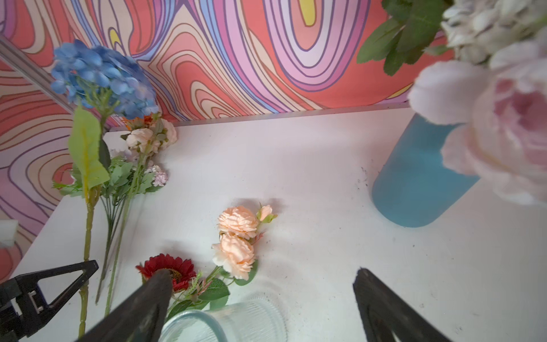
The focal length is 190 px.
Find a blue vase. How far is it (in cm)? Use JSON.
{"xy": [416, 189], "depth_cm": 23.7}
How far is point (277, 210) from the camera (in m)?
0.38
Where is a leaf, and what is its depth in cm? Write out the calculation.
Position in the image: (84, 138)
Opposite edges: (69, 151), (98, 145)
Size in pixels = √((98 − 69)² + (151 − 145)²) = 30 px
Physical size ≈ 4.8 cm
Depth = focal length × physical size / size in pixels = 190 × 4.8 / 30 = 30.4 cm
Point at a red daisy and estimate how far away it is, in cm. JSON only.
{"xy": [181, 268], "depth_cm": 34.3}
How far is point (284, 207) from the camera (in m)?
0.38
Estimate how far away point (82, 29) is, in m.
0.44
